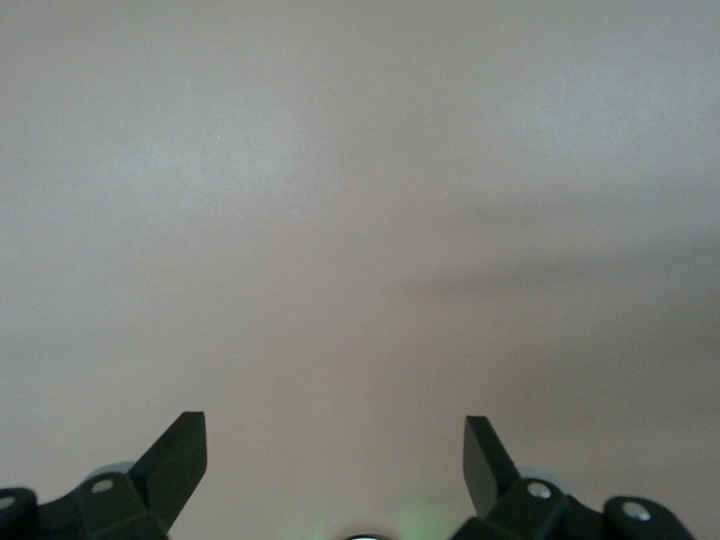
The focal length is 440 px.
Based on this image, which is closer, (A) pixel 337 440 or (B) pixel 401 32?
(B) pixel 401 32

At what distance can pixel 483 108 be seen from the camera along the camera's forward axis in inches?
22.40

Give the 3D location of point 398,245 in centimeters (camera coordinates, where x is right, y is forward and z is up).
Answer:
(5.3, 60.3, 3.3)

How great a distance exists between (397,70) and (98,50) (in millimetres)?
380

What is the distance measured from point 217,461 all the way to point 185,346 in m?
0.188

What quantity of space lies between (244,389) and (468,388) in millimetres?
330

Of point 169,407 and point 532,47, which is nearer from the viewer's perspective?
point 532,47

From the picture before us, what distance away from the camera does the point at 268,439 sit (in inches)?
25.97

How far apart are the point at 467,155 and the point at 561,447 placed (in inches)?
18.11

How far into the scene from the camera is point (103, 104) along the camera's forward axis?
0.568 metres

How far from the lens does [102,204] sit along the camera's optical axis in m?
0.593

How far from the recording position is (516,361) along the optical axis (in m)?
0.635

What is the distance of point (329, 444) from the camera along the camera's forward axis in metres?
0.661

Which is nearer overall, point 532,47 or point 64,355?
point 532,47

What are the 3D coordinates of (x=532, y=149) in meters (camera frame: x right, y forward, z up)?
(0.228, 0.579, 0.160)

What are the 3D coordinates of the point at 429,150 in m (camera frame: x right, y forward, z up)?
(0.091, 0.579, 0.157)

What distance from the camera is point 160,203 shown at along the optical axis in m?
0.592

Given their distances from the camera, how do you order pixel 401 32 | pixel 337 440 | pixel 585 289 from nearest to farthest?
1. pixel 401 32
2. pixel 585 289
3. pixel 337 440

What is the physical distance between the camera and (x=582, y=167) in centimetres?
58.3

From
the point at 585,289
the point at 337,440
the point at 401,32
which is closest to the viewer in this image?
the point at 401,32

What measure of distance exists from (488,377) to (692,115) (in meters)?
0.442

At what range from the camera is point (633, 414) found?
650 millimetres

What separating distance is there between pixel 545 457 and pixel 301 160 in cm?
57.0
